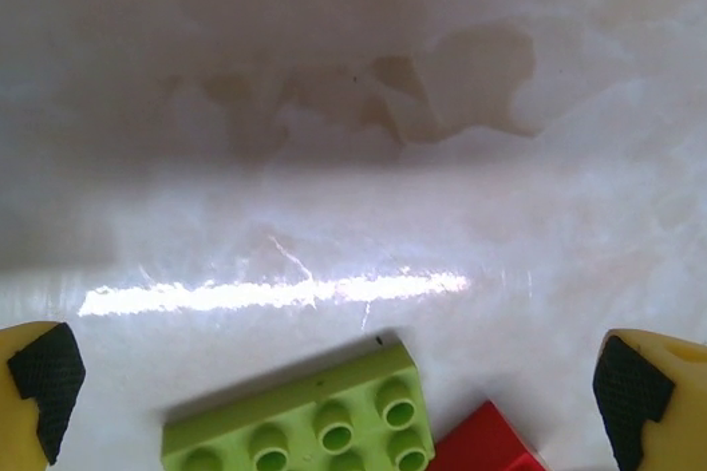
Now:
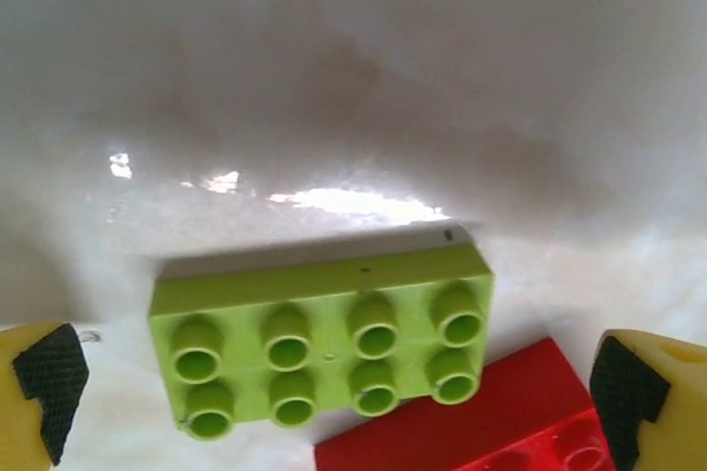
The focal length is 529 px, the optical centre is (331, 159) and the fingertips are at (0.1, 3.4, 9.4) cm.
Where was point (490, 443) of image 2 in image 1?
out of view
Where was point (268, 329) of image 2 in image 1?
[253, 447]
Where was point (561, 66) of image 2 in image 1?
[423, 205]
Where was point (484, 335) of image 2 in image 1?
[421, 414]
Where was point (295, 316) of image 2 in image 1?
[272, 432]
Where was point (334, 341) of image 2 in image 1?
[307, 445]
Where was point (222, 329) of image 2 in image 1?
[219, 455]
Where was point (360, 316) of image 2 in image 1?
[321, 421]
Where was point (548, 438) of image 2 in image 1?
out of view
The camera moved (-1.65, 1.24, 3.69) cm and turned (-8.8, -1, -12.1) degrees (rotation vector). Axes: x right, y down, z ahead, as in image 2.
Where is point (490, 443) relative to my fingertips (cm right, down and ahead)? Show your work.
Same point in image 1: out of view, so can't triangulate
Depth ≈ 11.0 cm
Right of the camera = (x − centre x) × depth / focal length = (490 − 331) × 11.0 / 529 = 3.3 cm
Down from the camera = (y − centre y) × depth / focal length = (443 − 159) × 11.0 / 529 = 5.9 cm
From the fingertips = (right, down, depth) − fingertips = (3.3, 5.9, 11.0) − (0.1, 3.4, 9.4) = (3.2, 2.5, 1.6) cm
Is that point where the fingertips would close? no
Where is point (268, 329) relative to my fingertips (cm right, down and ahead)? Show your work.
Same point in image 1: (253, 447)
Lens distortion: small
Without the rotation = (253, 447) rotated by (8.8, 1, 12.1) degrees = (221, 329)
Shift in x = 221 − 268 = -47 px
Pixels from centre = 221 − 331 = -110 px
Depth = (focal length × move right − pixels from centre × move ahead) / shift = (529 × (-1.65) − (-110) × 3.69) / (-47) = (-872.85 − (-405.9)) / (-47) = -466.95 / (-47) = 9.9 cm
Right of the camera = (x − centre x) × depth / focal length = (268 − 331) × 9.9 / 529 = -1.2 cm
Down from the camera = (y − centre y) × depth / focal length = (329 − 159) × 9.9 / 529 = 3.2 cm
From the fingertips = (right, down, depth) − fingertips = (-1.2, 3.2, 9.9) − (0.1, 3.4, 9.4) = (-1.3, -0.2, 0.5) cm
Is that point where the fingertips would close? maybe
